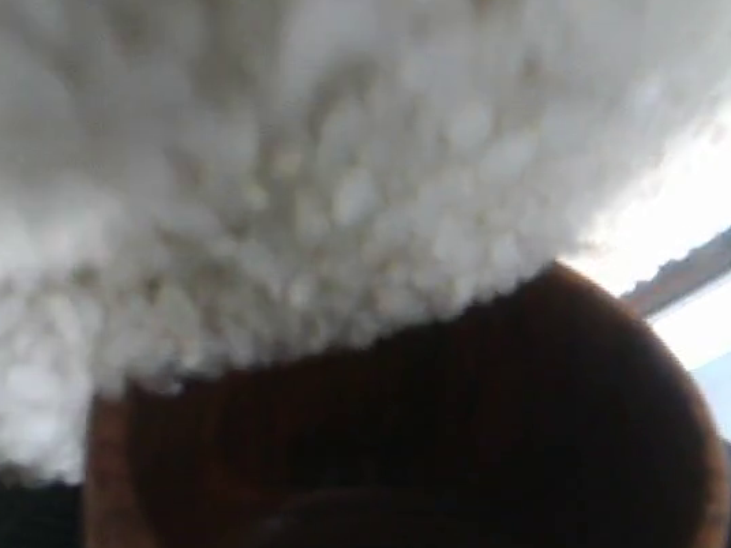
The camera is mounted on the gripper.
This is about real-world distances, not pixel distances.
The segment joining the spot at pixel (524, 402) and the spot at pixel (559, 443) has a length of 8mm.
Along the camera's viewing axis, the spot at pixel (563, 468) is 108mm out.
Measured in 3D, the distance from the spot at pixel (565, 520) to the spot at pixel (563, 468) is 8mm.
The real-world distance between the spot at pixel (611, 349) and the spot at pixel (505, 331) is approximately 17mm.
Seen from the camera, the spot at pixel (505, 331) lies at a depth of 110mm.
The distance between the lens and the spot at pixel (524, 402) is 112mm.
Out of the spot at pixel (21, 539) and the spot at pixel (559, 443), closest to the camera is the spot at pixel (21, 539).
